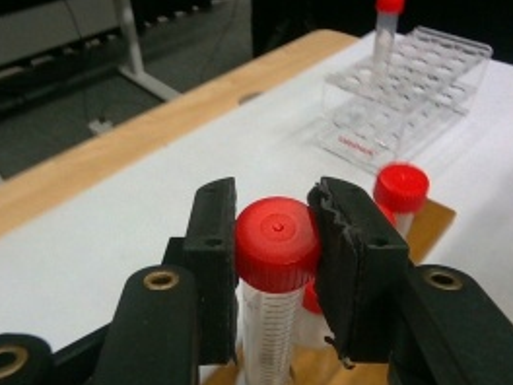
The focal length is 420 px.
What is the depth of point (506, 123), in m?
0.431
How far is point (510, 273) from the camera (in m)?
0.294
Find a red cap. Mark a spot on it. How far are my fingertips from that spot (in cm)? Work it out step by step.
Where the fingertips would meet: pixel (273, 228), depth ≈ 11.4 cm
Red cap: pixel (274, 232), depth ≈ 9.6 cm
Ahead = object depth − fingertip depth = 9.6 − 11.4 = -1.8 cm
Right of the fingertips ≈ -0.1 cm
Down from the fingertips ≈ 0.0 cm
Straight-line distance = √(ahead² + right² + down²) = √((-1.8)² + (-0.1)² + 0.0²) = 1.8 cm
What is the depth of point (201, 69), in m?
1.927
